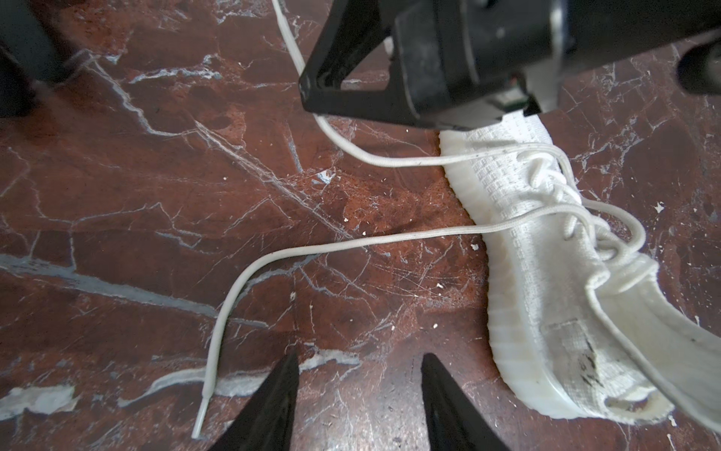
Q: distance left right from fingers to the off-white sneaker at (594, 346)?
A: 11.5 cm right
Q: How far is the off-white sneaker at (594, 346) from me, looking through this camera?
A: ~12.2 cm
